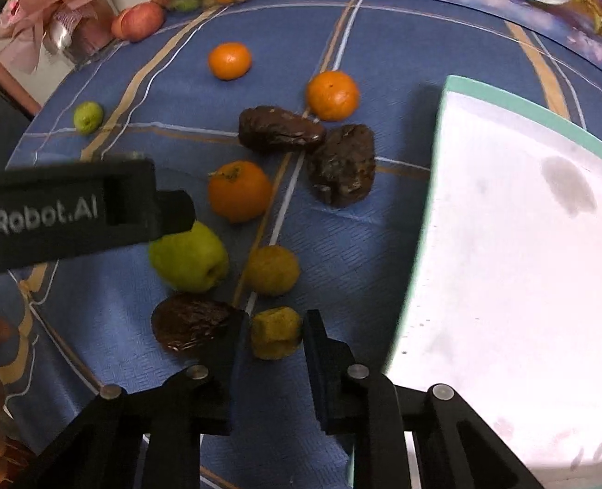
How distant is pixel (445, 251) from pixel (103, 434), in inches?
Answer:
6.3 in
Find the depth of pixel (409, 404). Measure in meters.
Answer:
0.069 m
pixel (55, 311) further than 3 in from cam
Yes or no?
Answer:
yes
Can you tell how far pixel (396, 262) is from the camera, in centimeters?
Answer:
14.2 cm
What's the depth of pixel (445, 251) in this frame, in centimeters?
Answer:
13.7 cm
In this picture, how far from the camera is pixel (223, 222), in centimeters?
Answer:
16.9 cm
